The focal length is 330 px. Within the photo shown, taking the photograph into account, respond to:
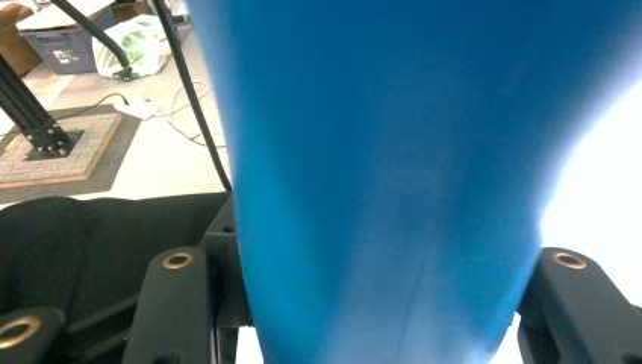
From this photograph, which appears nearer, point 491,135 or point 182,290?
point 491,135

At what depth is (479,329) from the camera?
0.216 feet

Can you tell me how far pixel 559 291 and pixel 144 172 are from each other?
2.250 metres

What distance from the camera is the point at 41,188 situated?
6.666ft

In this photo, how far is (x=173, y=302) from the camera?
0.063 m

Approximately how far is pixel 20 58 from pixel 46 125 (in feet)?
5.910

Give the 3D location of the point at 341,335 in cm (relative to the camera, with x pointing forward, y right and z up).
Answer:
(6.4, 0.4, -3.0)

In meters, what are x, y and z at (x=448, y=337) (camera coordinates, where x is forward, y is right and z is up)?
(0.064, 0.025, -0.030)

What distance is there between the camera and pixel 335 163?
0.047m

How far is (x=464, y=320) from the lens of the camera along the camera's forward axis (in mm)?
63

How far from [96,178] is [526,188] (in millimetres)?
2449

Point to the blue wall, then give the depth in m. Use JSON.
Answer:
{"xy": [377, 190], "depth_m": 0.048}

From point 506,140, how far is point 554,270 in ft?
0.142

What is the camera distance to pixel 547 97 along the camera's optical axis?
1.65 inches

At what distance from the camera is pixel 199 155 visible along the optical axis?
2.047 meters

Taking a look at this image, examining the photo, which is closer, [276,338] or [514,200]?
[514,200]

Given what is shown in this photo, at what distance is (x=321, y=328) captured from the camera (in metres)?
0.064
